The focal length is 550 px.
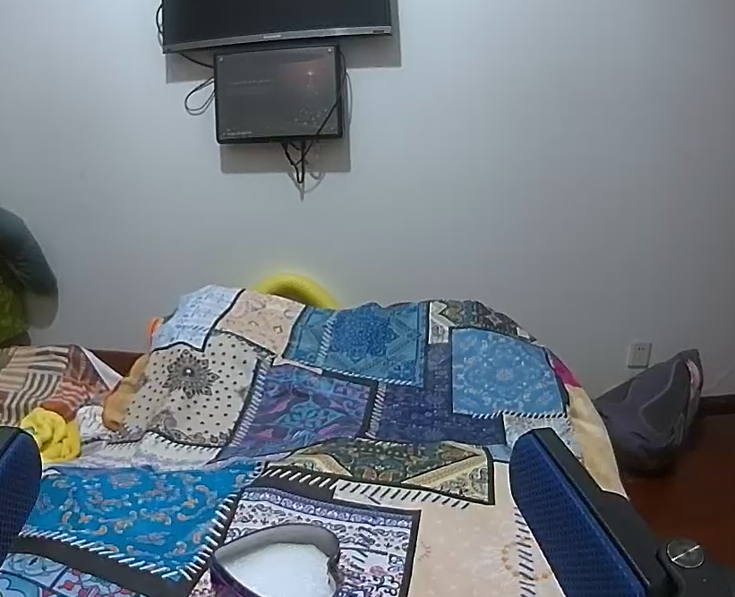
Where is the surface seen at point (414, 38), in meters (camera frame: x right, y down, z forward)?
(0.166, -0.787, 1.563)

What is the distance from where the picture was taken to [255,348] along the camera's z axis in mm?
959

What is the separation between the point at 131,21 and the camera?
1581mm

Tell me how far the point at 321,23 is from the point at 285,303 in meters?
0.91

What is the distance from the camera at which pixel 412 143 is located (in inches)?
64.84

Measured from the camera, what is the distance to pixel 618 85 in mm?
1554

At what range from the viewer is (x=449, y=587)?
1.330 feet

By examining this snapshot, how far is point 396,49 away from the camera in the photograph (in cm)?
157.4

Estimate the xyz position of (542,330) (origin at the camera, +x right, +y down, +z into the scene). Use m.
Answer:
(0.588, 0.108, 1.779)

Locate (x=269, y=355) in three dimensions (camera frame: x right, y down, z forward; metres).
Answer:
(-0.170, 0.101, 0.959)

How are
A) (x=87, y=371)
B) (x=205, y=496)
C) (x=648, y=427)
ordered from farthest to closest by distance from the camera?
(x=648, y=427), (x=87, y=371), (x=205, y=496)

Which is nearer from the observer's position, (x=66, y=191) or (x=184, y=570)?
(x=184, y=570)

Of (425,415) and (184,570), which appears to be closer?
(184,570)

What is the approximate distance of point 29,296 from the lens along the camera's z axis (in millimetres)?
1824

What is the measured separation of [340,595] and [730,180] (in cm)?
188.0

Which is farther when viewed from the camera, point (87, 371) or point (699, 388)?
point (699, 388)

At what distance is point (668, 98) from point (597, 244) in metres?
0.55

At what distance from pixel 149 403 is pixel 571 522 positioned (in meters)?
0.86

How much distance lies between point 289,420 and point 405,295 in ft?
3.30

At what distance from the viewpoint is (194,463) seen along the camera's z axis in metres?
0.70

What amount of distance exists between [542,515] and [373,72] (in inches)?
65.40

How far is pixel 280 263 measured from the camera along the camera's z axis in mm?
1767

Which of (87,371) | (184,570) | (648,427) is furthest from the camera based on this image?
(648,427)
